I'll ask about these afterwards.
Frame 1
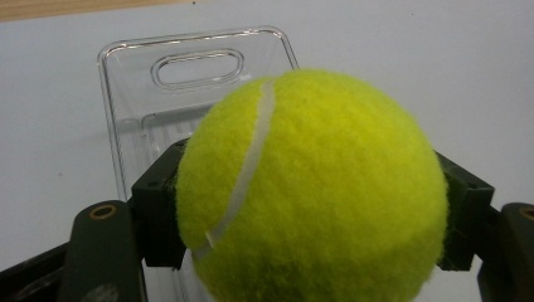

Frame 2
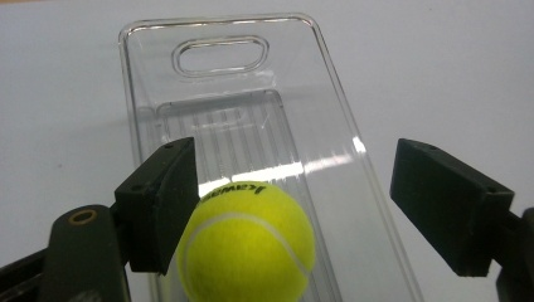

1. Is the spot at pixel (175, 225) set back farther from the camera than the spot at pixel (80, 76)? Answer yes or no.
No
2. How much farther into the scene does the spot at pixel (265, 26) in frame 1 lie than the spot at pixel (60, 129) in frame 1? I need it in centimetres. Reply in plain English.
My estimate is 6.0 centimeters.
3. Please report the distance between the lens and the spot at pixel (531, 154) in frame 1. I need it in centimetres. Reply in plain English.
The camera is 26.3 centimeters from the spot at pixel (531, 154) in frame 1.
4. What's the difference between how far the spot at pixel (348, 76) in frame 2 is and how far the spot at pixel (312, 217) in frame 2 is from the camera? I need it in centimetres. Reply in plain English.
Around 4.5 centimeters deeper.
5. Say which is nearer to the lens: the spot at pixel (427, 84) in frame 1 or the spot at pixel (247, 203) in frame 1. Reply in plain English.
the spot at pixel (247, 203) in frame 1
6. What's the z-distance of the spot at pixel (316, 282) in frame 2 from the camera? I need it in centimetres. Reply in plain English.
Looks like 18.1 centimeters.
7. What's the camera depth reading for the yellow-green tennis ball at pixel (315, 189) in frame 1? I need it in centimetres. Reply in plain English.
Somewhere near 4.8 centimeters.
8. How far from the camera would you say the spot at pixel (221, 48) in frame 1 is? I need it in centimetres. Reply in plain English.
About 15.7 centimeters.
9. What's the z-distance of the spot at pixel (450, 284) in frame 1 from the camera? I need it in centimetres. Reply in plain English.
Approximately 20.6 centimeters.
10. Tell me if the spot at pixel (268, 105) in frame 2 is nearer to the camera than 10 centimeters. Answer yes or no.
No
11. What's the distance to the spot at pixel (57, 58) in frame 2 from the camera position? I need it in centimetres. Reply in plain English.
The depth is 20.6 centimeters.
